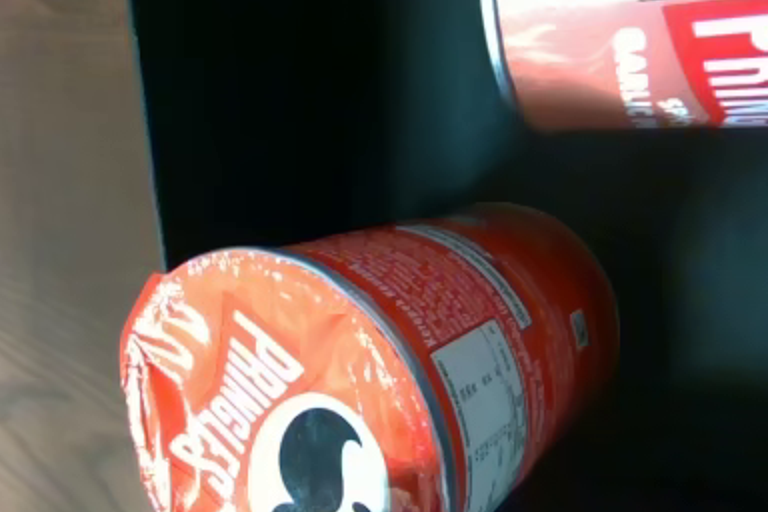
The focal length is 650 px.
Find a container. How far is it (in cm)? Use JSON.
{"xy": [365, 367], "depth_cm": 9.5}
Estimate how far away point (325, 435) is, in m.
0.10
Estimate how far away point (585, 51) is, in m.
0.10
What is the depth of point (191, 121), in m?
0.15
